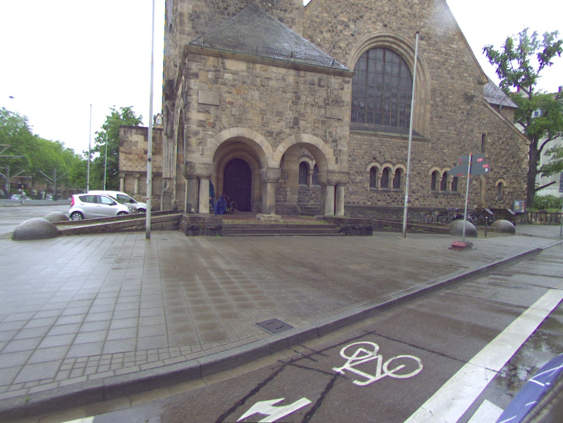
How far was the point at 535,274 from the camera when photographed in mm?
8459

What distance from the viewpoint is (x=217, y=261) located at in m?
7.44

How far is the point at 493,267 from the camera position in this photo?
8952 millimetres

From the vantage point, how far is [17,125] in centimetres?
7587

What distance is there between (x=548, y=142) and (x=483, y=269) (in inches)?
1991

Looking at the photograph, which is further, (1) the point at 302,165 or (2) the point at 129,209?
(1) the point at 302,165

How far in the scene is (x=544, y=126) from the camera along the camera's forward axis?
4514 centimetres

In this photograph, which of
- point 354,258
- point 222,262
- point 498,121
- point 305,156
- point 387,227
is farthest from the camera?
point 498,121

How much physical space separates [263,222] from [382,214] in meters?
13.5

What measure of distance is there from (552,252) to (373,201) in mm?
12062

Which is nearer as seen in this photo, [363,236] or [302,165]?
[363,236]

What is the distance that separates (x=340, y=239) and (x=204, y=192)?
534cm

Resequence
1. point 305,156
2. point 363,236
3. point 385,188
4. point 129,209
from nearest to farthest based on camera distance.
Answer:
point 363,236 → point 129,209 → point 305,156 → point 385,188

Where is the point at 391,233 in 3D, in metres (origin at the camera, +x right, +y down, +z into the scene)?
(4.58, 0.91, 15.01)

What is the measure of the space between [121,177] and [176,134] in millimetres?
11164

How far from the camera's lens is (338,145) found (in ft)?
49.8

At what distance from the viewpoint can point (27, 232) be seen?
393 inches

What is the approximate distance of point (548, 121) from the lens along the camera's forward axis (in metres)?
43.8

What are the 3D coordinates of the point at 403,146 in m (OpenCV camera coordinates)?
(8.67, -4.47, 25.49)

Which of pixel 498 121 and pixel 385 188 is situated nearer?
pixel 385 188

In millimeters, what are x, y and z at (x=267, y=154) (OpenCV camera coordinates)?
(-590, -2219, 14025)

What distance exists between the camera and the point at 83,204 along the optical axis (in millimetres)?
18532

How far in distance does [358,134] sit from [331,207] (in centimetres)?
1025
